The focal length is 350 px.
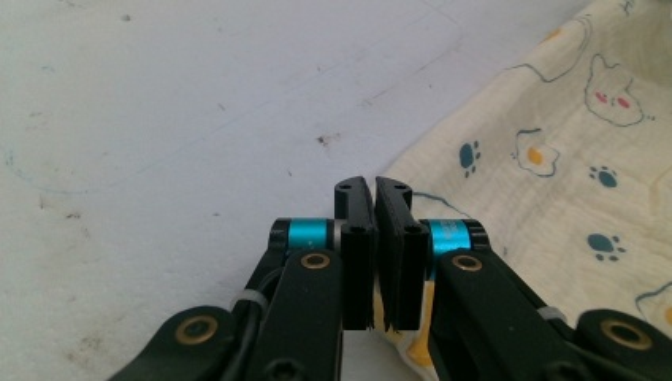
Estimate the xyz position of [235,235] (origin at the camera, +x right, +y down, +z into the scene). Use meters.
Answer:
(-0.043, 0.019, 0.146)

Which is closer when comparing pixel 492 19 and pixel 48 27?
pixel 48 27

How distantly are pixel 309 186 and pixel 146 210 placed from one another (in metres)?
0.072

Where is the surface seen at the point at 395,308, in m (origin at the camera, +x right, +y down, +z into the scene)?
(0.014, 0.028, 0.080)

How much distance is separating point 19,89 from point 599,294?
29.1 cm

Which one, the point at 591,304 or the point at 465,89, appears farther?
the point at 465,89

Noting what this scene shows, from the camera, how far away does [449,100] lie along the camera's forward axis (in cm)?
21.2

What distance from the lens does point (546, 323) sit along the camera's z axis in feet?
0.179

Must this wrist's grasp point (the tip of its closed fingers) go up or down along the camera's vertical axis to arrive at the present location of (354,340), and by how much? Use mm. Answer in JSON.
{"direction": "down", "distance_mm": 49}

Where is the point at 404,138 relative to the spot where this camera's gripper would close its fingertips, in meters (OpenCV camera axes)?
(0.028, -0.036, 0.076)

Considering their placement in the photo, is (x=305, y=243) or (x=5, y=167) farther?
(x=5, y=167)

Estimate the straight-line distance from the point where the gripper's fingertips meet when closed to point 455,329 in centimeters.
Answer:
5.1

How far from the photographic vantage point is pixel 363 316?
8.1 centimetres

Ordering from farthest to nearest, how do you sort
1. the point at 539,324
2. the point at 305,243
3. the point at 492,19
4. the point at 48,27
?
the point at 492,19 > the point at 48,27 > the point at 305,243 > the point at 539,324

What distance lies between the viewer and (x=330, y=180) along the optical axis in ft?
0.551

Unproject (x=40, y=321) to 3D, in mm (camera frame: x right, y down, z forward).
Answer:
(-103, 46, 119)

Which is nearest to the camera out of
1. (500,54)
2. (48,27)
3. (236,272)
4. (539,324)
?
(539,324)

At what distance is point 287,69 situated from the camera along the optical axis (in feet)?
0.687

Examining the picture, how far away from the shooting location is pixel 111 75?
18.9cm

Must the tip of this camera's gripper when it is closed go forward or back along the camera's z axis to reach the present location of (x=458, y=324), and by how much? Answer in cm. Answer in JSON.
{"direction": "back", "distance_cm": 5.0}

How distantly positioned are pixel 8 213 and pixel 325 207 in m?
0.130

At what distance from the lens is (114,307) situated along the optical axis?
124 mm

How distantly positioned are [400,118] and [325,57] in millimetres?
66

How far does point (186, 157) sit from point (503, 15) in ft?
0.899

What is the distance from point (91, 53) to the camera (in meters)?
0.196

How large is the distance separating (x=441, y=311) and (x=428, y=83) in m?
0.179

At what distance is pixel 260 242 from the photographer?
0.478ft
